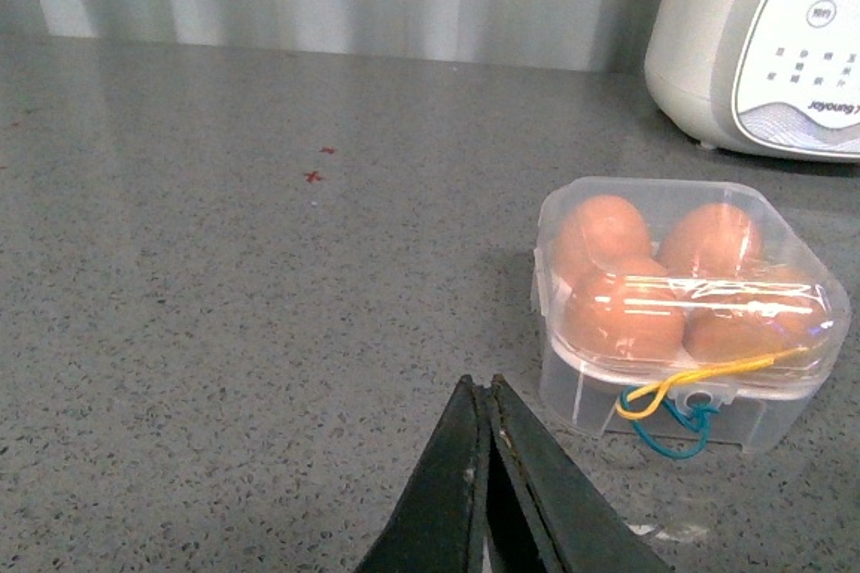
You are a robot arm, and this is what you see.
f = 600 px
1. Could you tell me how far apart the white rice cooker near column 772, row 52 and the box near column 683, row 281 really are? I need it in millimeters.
292
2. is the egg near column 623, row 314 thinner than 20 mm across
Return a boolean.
False
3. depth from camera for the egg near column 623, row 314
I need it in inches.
8.1
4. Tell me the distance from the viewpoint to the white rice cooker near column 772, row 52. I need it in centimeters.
40.6
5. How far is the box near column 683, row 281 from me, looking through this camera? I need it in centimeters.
21.0
